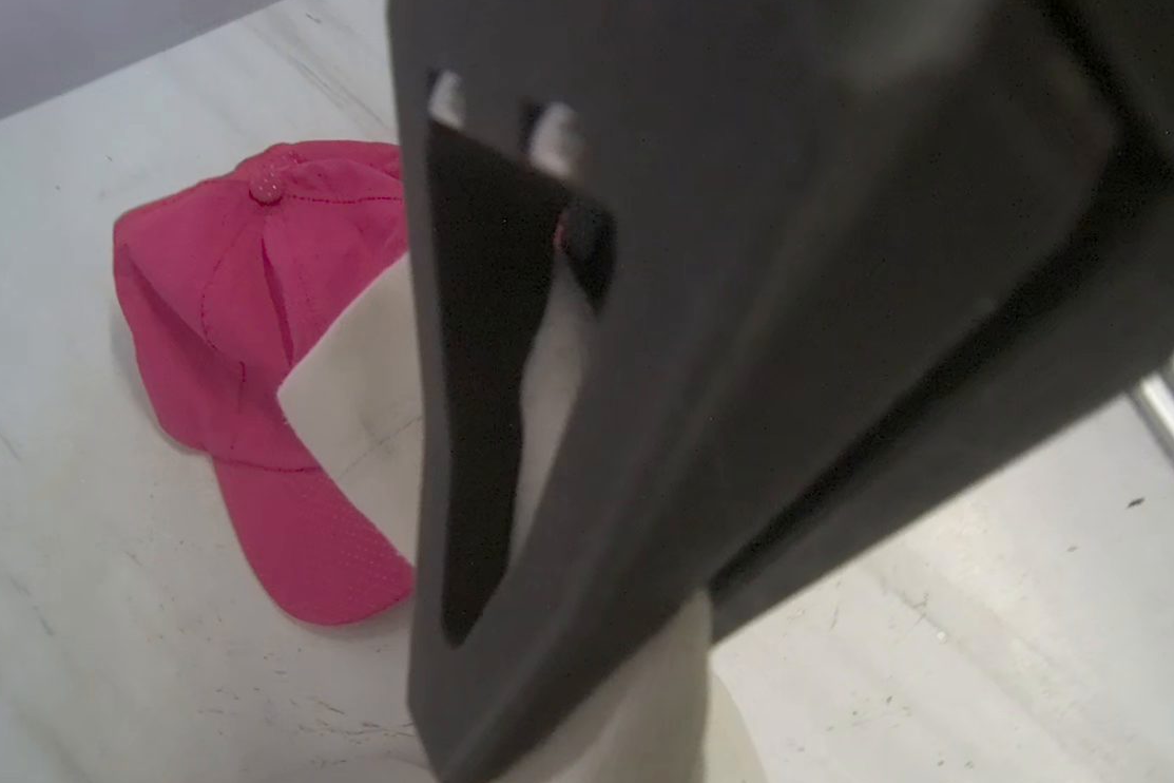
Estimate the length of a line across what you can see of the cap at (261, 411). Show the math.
True size ~ 21.1 cm
Endpoints: (259, 155), (264, 587)
Size in the image = sqrt((264 - 259)**2 + (587 - 155)**2) = 432 px
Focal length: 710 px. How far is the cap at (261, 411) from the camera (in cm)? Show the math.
Depth = focal length * true size / size in the image = 710 * 21.1 / 432 = 34.7 cm
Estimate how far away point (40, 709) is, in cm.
35.0
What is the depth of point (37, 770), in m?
0.340
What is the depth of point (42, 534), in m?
0.384
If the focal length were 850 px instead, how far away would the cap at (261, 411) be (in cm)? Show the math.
Depth = focal length * true size / size in the image = 850 * 21.1 / 432 = 41.5 cm
